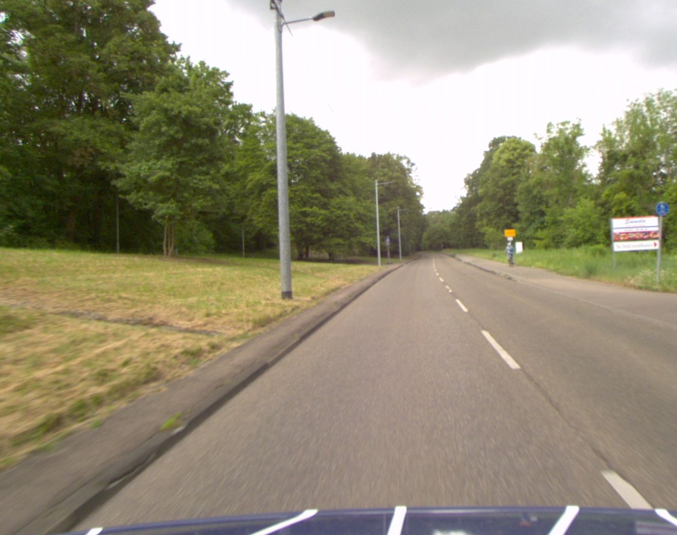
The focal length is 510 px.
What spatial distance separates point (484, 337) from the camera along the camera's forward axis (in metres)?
8.88

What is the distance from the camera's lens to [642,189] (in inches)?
1909

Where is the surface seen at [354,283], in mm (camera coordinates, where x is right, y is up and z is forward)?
(1002, -760, 25159)

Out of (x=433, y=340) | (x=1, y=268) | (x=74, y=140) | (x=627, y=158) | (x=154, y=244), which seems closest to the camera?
(x=433, y=340)

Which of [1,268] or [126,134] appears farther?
[126,134]

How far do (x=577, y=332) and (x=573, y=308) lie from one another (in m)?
3.56

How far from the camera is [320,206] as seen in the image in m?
54.0

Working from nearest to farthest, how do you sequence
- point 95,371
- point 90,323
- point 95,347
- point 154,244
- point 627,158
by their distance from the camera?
point 95,371
point 95,347
point 90,323
point 154,244
point 627,158

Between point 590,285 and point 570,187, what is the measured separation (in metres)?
51.9

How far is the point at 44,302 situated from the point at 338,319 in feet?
20.3

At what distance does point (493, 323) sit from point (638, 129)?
163 feet

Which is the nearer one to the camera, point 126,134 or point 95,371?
point 95,371

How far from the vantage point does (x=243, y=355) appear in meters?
8.41

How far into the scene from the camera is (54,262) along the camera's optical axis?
56.5 ft

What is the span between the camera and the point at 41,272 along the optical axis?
14.6 m

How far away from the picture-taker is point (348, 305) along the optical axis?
15.3 metres

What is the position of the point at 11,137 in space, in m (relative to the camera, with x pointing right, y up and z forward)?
(-16.78, 6.85, 28.90)

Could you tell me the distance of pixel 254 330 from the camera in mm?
10592

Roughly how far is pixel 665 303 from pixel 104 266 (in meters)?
17.4

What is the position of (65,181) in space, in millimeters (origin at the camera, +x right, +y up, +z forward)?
(-14994, 4892, 30697)

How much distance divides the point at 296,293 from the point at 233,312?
17.4 feet

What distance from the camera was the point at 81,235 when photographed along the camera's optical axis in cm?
3170

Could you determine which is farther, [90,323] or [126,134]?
[126,134]
